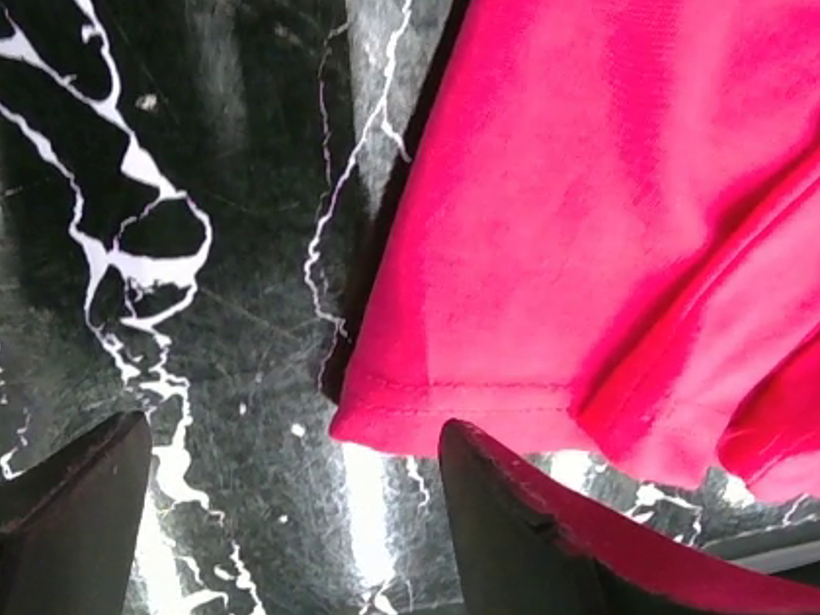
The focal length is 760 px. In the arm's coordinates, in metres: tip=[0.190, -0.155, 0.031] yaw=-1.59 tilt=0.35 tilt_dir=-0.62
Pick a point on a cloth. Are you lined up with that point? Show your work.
Cloth: at (655, 262)
Spot straight below the gripper: (273, 363)
Gap right in the image: about 0.081 m
Gap up in the image: about 0.024 m
Image right, in the arm's axes = (cos(yaw), sin(yaw)) = (cos(-1.59), sin(-1.59)) = (-0.019, -1.000)
Image up, in the arm's axes = (-sin(yaw), cos(yaw)) = (1.000, -0.019)
Move = gap right * image right + gap up * image up = 0.081 * (-0.019, -1.000) + 0.024 * (1.000, -0.019) = (0.022, -0.081) m
New position = tip + move = (0.190, -0.155) + (0.022, -0.081) = (0.212, -0.236) m
Distance to move = sqrt(0.022^2 + (-0.081)^2) = 0.084 m
Lined up (within 0.02 m)? 0.084 >= 0.02, so no
